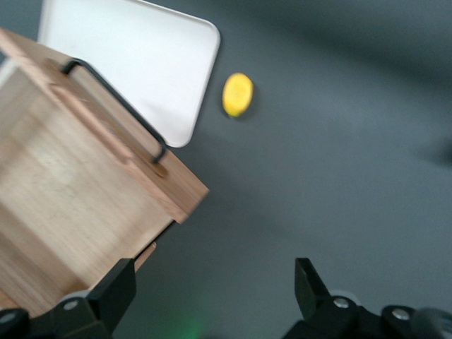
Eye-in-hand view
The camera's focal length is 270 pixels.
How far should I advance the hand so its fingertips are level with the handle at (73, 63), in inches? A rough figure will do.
7 in
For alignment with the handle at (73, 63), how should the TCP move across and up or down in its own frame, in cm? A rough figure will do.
17 cm left, then 16 cm up
